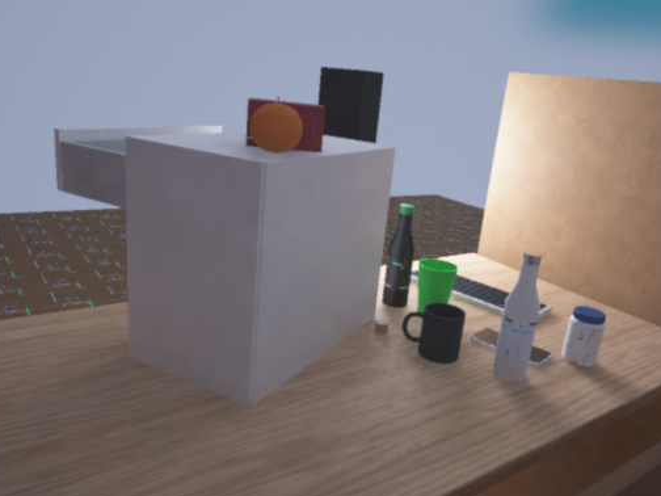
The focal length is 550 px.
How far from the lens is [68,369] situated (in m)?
0.896

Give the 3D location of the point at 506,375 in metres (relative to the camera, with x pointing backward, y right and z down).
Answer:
(-0.968, 0.313, 0.227)

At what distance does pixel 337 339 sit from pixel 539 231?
82.0cm

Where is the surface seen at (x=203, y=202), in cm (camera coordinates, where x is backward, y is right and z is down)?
(-79.5, -17.8, -6.4)

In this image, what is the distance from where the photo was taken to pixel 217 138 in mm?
935

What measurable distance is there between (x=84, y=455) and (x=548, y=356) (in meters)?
0.815

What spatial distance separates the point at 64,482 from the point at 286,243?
40.2 centimetres

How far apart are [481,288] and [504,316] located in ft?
1.412

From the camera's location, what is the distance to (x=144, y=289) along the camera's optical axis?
2.938 ft

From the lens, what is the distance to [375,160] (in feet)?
3.352

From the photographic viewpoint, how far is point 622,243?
1374 mm

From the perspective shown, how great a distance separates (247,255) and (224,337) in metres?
0.141

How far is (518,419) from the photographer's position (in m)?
0.856

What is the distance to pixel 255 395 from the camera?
2.745 feet

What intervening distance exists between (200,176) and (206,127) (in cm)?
48.7

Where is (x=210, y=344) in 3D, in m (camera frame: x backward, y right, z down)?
(-0.848, -0.181, 0.146)

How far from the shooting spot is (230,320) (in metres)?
0.818

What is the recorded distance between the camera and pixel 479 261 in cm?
166.0
